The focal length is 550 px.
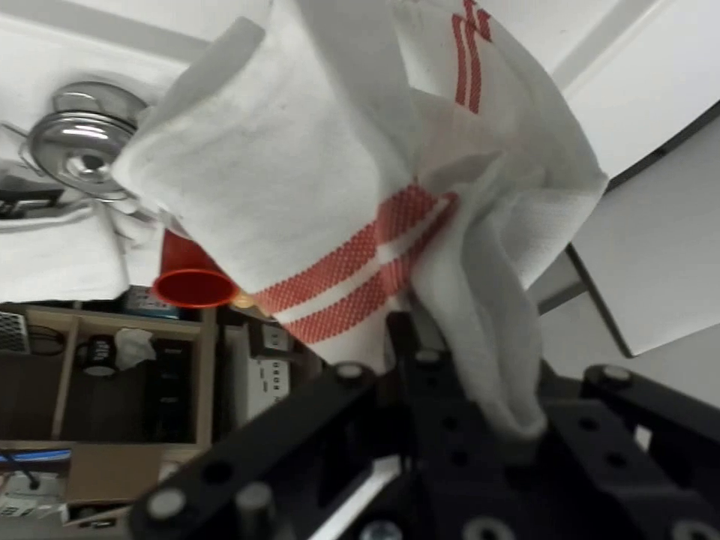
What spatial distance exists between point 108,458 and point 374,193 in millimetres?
1382

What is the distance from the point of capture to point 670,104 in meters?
0.52

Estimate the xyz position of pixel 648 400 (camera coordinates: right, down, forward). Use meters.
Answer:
(0.060, 0.027, 0.117)

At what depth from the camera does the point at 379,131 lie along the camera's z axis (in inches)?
5.86

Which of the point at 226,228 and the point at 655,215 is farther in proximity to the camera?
the point at 655,215

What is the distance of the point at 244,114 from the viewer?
0.486 ft

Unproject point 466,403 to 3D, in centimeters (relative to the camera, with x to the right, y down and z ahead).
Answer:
(2.0, 2.5, 10.4)

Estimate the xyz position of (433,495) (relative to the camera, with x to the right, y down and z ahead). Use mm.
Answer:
(10, 33, 80)

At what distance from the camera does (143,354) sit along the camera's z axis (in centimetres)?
149.7

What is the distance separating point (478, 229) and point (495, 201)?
0.01 m

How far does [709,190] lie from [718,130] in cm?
9.7

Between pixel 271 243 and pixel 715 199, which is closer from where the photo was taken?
pixel 271 243

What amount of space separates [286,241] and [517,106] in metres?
0.08

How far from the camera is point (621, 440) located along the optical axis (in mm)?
96

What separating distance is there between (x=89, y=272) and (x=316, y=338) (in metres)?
0.51

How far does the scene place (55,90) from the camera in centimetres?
43.8

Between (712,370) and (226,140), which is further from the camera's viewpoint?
(712,370)

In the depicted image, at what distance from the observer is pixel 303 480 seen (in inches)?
3.85

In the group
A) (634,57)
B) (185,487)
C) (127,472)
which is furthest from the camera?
(127,472)

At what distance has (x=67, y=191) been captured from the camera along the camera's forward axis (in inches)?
20.43

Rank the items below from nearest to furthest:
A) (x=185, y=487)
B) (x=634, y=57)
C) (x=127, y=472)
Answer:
(x=185, y=487), (x=634, y=57), (x=127, y=472)

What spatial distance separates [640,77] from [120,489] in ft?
4.36

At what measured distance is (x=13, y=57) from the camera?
407 millimetres
